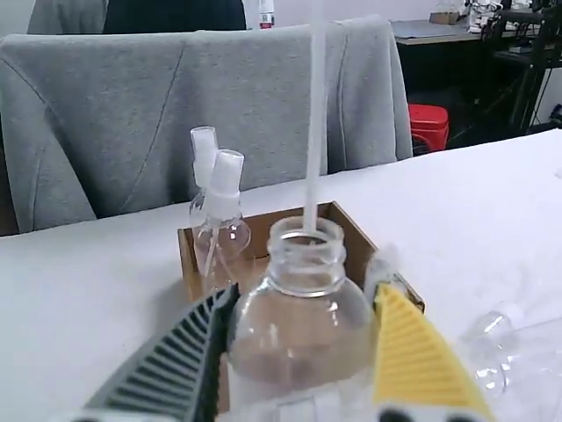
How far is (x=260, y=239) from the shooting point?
389mm

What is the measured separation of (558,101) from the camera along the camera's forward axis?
1.891 meters

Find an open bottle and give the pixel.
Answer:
[301, 338]

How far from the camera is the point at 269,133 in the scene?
1.654 ft

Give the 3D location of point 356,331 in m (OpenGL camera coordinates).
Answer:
(0.021, -0.033, -0.109)

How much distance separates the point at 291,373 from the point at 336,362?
0.041 feet

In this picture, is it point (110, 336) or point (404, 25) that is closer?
point (110, 336)

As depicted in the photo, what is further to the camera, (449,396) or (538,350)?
(538,350)

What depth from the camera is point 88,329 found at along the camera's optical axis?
13.02 inches

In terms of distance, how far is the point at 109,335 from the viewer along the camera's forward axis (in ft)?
1.062

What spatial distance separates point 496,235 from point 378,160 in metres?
0.207

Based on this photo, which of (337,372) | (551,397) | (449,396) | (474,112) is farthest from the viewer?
(474,112)

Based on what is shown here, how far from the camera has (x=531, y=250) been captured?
1.232 feet

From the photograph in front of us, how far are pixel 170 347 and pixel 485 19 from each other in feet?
7.103

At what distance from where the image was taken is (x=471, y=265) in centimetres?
36.3

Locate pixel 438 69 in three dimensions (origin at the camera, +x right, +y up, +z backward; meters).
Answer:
(0.791, 0.718, -2.001)

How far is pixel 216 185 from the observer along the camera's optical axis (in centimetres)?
26.3

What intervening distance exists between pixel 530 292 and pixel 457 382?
1.007ft
